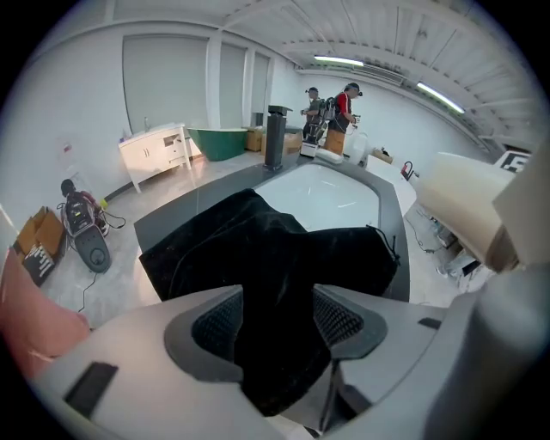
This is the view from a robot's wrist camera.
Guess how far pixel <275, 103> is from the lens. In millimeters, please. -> The depth is 2969 millimeters.
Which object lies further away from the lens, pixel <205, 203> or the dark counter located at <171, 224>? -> Pixel <205, 203>, by depth.
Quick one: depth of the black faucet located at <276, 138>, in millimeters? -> 322 millimeters or so.
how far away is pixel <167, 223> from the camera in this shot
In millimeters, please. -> 195 millimeters or so.
